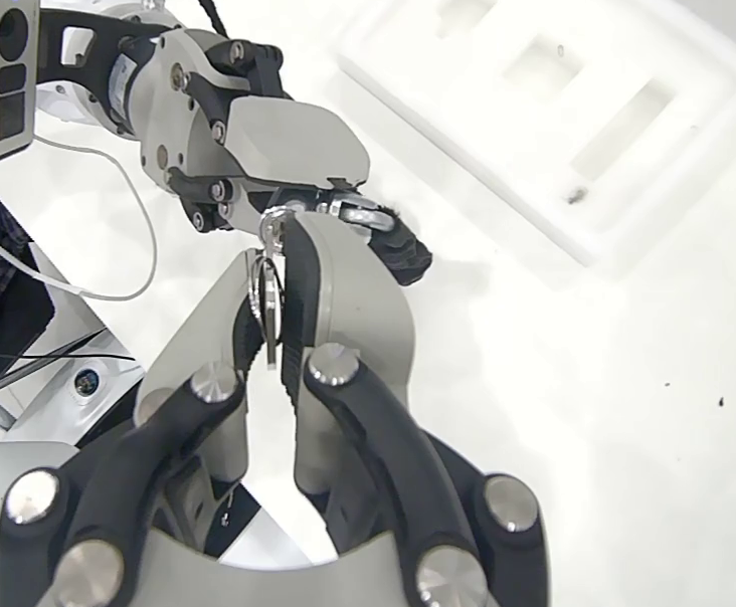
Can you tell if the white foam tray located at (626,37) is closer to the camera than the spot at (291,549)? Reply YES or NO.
YES
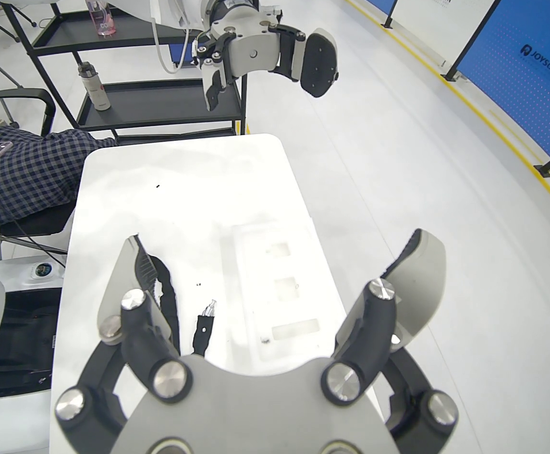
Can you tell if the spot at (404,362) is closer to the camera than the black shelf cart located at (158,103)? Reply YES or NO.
YES
